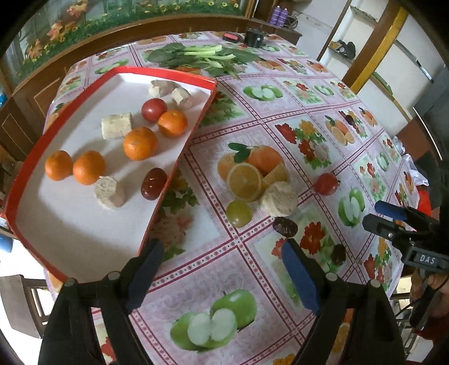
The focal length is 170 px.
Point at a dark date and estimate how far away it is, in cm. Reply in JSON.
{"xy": [153, 184], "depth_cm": 14.3}
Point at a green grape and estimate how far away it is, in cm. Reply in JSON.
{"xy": [240, 213], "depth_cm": 15.4}
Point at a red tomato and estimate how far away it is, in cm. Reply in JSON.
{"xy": [325, 184], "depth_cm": 18.3}
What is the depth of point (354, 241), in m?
0.182
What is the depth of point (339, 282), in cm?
6.2
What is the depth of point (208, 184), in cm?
18.0
